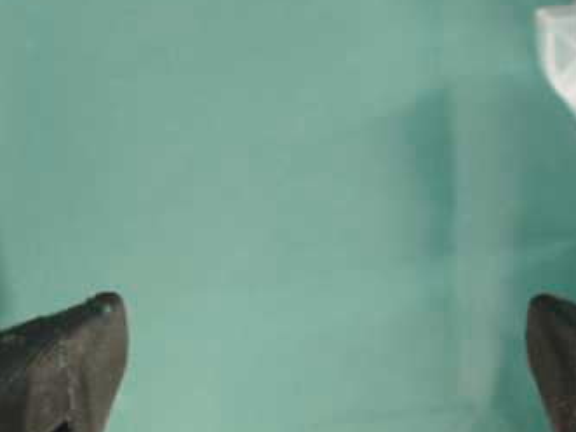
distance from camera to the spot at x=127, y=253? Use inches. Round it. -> 16 inches
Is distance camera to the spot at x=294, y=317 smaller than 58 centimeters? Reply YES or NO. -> YES
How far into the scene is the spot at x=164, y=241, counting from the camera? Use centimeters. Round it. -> 41 centimeters
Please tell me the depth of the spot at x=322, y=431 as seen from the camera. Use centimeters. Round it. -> 45 centimeters
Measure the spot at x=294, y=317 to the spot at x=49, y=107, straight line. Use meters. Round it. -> 0.12 meters
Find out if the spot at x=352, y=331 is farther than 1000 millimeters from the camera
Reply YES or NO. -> NO
